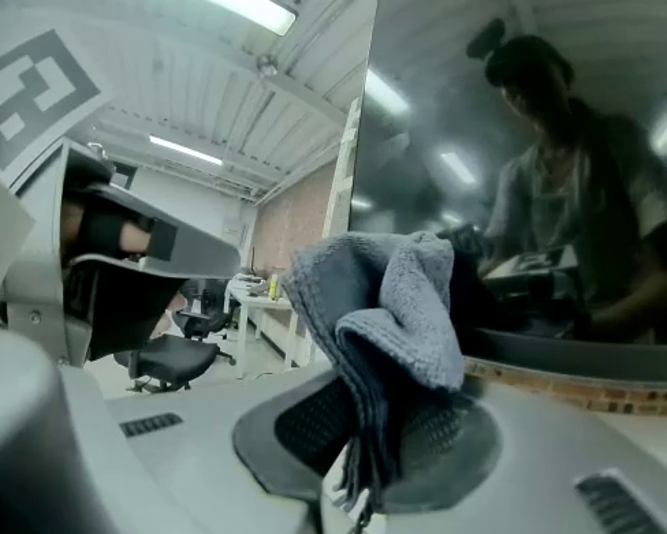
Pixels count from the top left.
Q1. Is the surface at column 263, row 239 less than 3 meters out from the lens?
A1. no

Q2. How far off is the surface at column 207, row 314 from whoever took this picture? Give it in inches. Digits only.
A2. 72.0

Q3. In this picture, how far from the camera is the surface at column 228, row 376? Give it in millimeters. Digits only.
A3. 1803

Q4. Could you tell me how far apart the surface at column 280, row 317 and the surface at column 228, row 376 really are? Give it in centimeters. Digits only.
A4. 101.3

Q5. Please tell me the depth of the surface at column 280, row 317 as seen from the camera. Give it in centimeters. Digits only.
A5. 268.8

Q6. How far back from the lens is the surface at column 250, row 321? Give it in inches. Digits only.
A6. 143.7

